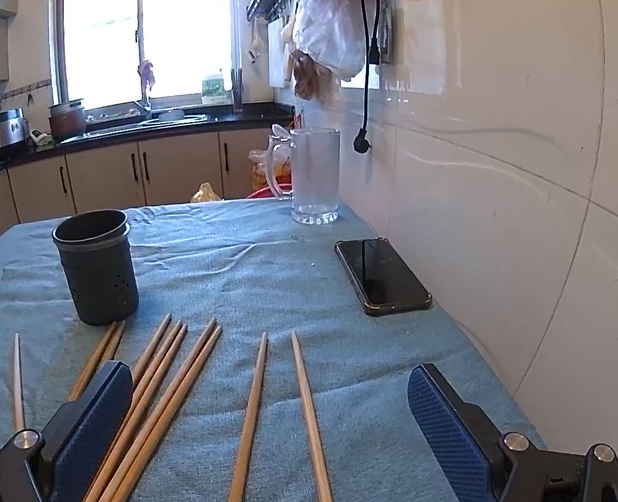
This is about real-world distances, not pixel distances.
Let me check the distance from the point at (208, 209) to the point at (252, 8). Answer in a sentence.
The Euclidean distance from the point at (208, 209) to the point at (252, 8) measures 4.8 feet.
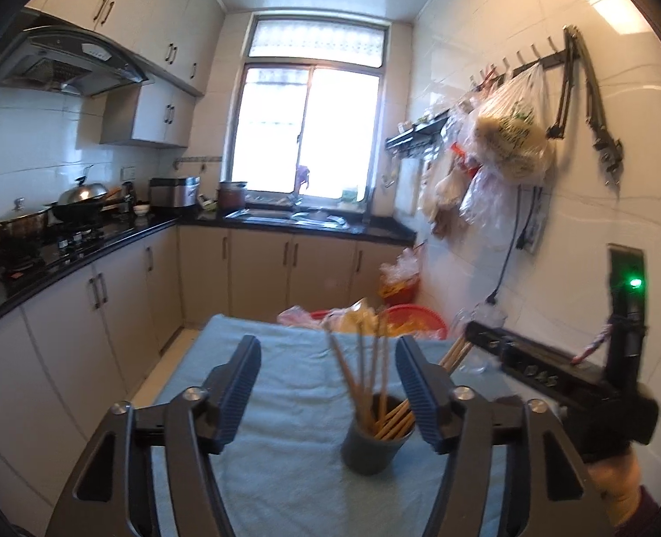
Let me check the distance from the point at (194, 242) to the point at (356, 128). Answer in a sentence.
The Euclidean distance from the point at (194, 242) to the point at (356, 128) measures 4.7 feet.
